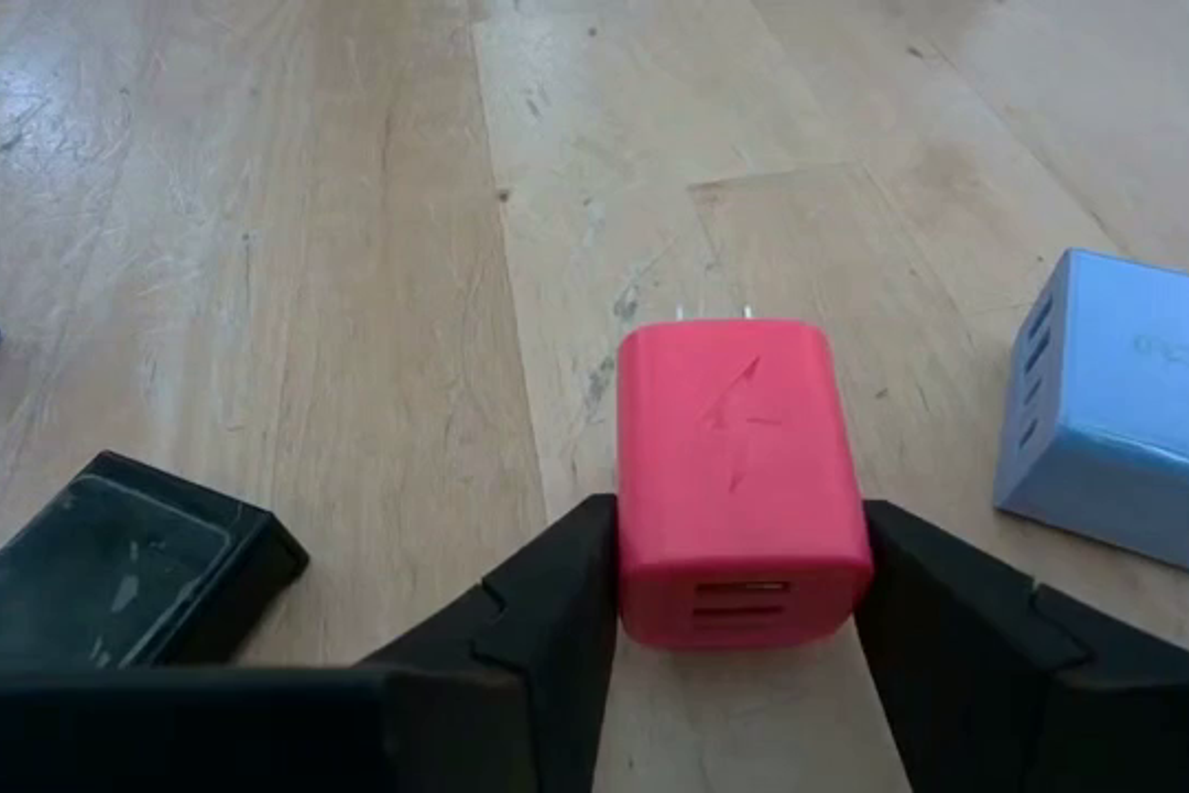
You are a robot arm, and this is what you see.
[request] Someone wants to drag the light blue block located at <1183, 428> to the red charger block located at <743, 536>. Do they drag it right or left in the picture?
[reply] left
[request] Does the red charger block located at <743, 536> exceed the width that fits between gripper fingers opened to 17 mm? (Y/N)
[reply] Y
